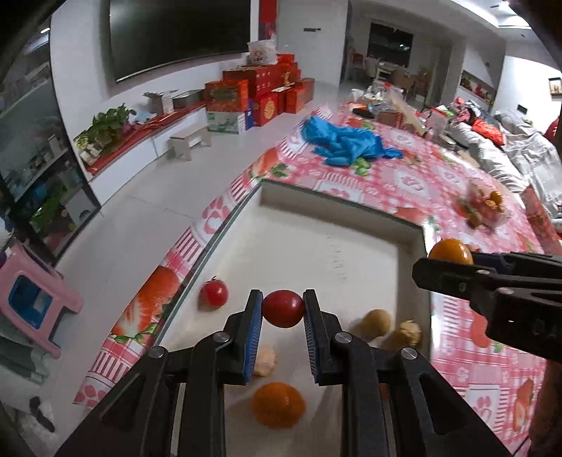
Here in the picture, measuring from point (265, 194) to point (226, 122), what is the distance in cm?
172.5

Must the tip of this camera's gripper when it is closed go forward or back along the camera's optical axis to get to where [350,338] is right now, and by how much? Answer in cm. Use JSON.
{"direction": "back", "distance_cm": 5.4}

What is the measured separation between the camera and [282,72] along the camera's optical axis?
1.914m

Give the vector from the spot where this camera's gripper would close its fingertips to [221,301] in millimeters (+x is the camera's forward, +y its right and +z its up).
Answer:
(48, -54, -18)

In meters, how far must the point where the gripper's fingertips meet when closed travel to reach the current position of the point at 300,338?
0.066

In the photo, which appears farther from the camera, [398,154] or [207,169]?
[207,169]

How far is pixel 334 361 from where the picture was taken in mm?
70

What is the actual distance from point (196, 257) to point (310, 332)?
161 millimetres

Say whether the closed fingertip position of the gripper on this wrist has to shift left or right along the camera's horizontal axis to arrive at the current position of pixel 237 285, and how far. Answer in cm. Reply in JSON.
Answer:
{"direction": "left", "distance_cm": 4.3}

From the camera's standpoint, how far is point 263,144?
1.554m

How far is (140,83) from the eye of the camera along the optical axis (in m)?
1.048

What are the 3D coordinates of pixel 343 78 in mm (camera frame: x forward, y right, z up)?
(3578, 1295, 3476)

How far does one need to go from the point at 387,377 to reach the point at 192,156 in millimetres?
1678

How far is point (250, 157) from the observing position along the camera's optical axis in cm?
142.1

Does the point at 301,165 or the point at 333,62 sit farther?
the point at 333,62

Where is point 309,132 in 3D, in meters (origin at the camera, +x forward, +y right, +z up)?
(0.398, 0.054, 0.219)

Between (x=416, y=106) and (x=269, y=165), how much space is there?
4.420m

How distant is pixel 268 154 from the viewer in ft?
1.006

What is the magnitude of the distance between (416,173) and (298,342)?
402 millimetres

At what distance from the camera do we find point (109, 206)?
3.408 feet

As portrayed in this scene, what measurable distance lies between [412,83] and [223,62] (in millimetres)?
3892

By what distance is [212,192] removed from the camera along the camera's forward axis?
117.0 centimetres

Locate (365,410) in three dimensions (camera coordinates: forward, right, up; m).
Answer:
(0.044, 0.023, -0.047)

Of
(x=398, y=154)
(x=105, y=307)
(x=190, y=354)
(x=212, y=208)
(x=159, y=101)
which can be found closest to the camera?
(x=190, y=354)

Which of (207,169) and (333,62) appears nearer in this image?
(207,169)

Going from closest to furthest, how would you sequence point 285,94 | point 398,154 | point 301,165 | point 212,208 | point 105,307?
point 212,208, point 301,165, point 398,154, point 105,307, point 285,94

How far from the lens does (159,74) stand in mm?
1168
